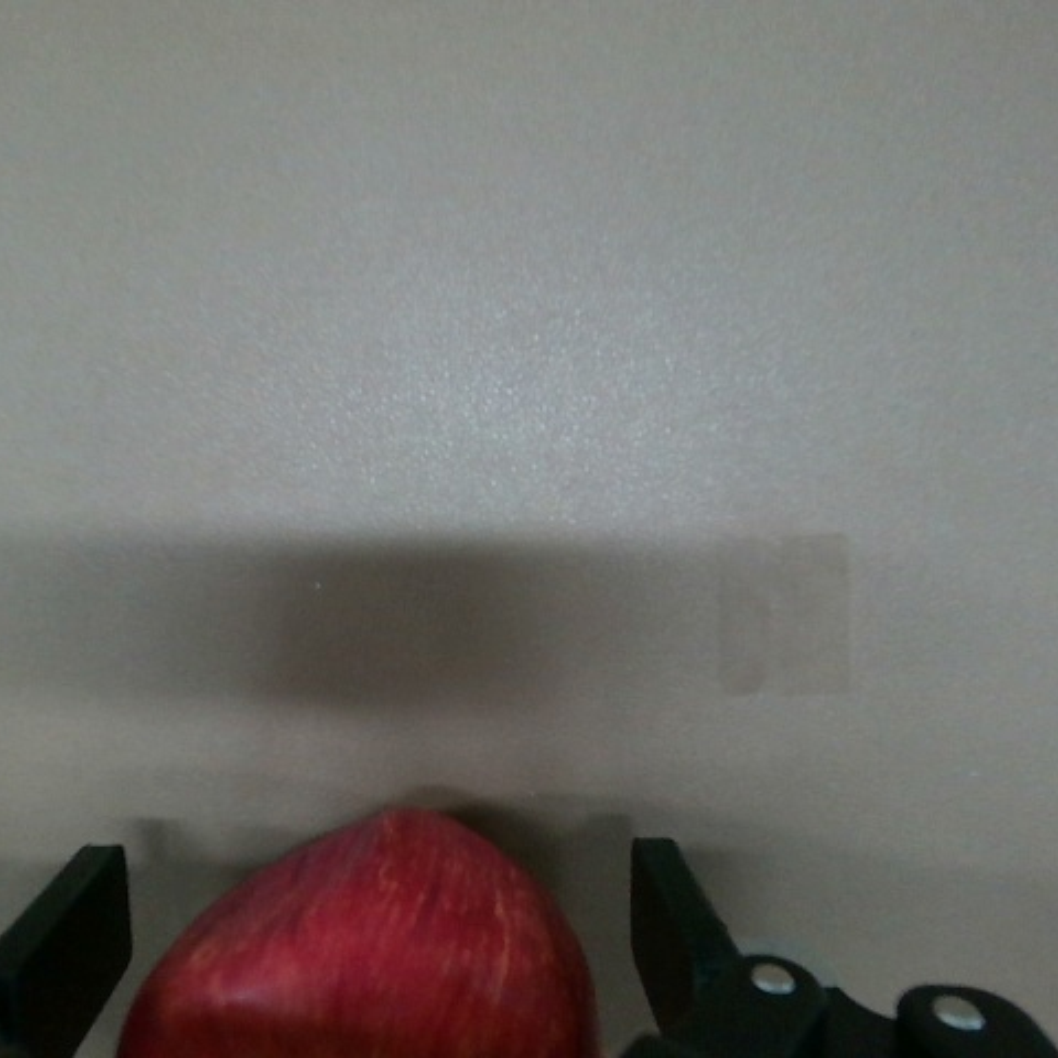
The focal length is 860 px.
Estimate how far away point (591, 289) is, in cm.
15.5
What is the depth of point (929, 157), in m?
0.15
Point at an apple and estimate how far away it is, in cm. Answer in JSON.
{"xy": [395, 937], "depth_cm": 11.8}
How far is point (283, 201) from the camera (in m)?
0.15
